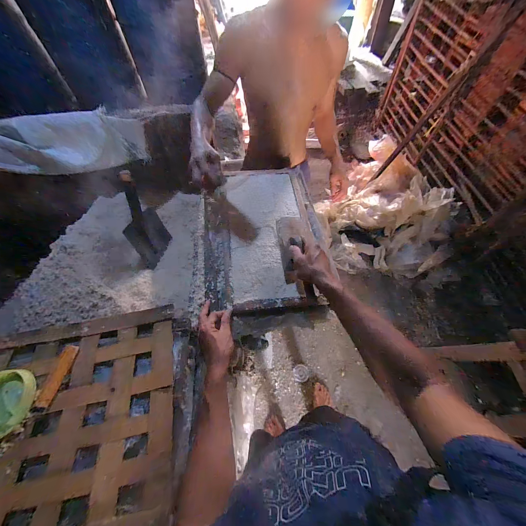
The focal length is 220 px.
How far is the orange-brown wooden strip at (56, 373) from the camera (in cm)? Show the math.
Endpoints: (74, 345), (38, 409)
Physical span ≈ 14.0 cm
Span in the image = sqrt((74 - 38)^2 + (409 - 345)^2) = 73 px
Distance = focal length * physical span / span in the image = 220 * 14.0 / 73 = 42.2 cm
